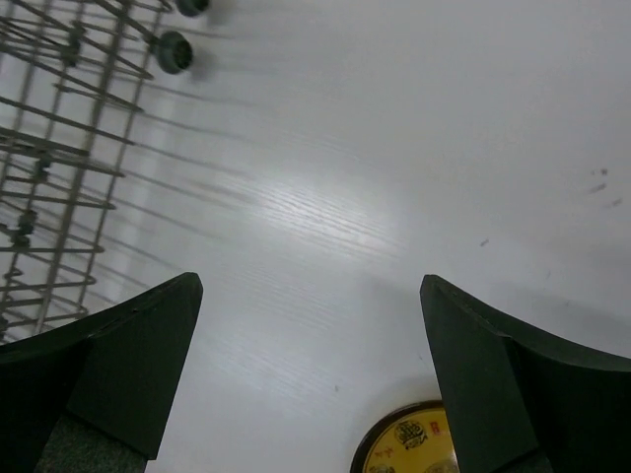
Q: If a crop mistakenly cut the part of the dish rack seen at (66, 115) out of the photo, which half was removed, left or right?
A. left
B. right
A: A. left
Q: Splitting the image down the middle, would the right piece hold more or less of the dish rack seen at (66, 115) than the left piece?
A. less
B. more
A: A. less
